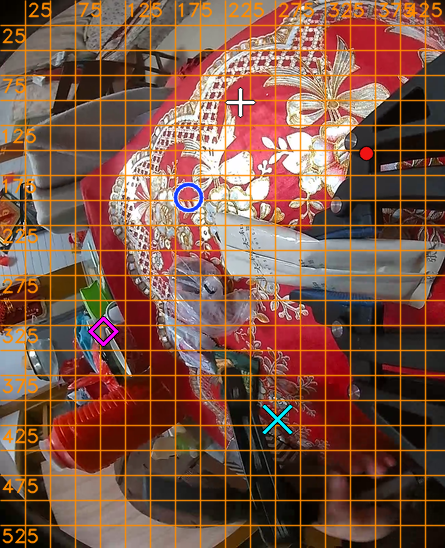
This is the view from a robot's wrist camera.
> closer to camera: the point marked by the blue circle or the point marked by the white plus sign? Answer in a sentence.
For the point marked by the blue circle versus the point marked by the white plus sign, closer to the camera is the point marked by the white plus sign.
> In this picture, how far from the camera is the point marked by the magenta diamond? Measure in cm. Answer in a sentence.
From the look of it, the point marked by the magenta diamond is 29.2 centimeters from the camera.
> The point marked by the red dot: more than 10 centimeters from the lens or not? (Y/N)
N
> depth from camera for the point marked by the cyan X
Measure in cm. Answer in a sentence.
The image puts the point marked by the cyan X at a depth of 20.7 centimeters.
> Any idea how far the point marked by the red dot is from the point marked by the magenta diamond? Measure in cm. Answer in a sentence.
A string stretched from the point marked by the red dot to the point marked by the magenta diamond would measure 39.3 centimeters.
